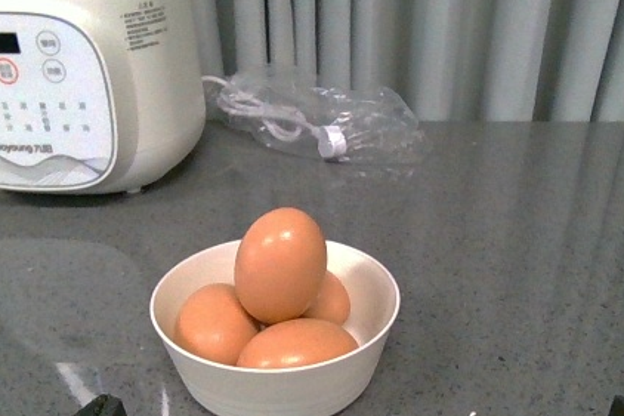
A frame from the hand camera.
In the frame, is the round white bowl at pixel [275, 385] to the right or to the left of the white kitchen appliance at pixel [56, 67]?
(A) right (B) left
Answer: A
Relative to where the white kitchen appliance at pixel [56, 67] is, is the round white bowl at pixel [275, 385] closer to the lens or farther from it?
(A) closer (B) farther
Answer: A
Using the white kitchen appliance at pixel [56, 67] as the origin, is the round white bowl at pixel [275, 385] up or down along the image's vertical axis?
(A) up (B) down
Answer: B
